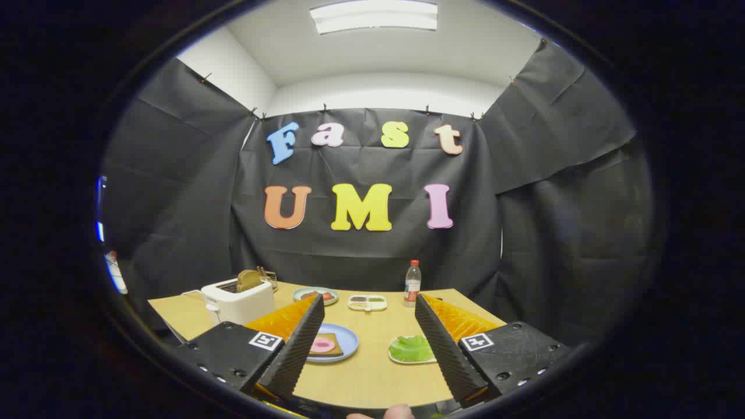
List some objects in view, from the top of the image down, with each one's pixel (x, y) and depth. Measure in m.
1. colorful foam letter: [330, 134], 1.185 m
2. colorful foam letter: [446, 134], 1.156 m
3. colorful foam letter: [394, 135], 1.182 m
4. colorful foam letter: [280, 140], 1.169 m
5. black curtain: [408, 151], 1.163 m
6. colorful foam letter: [274, 194], 1.103 m
7. colorful foam letter: [375, 203], 1.116 m
8. colorful foam letter: [439, 219], 1.073 m
9. plastic bottle: [413, 276], 0.682 m
10. white divided sauce dish: [366, 302], 0.699 m
11. blue plate: [348, 341], 0.371 m
12. pink ham slice: [320, 344], 0.320 m

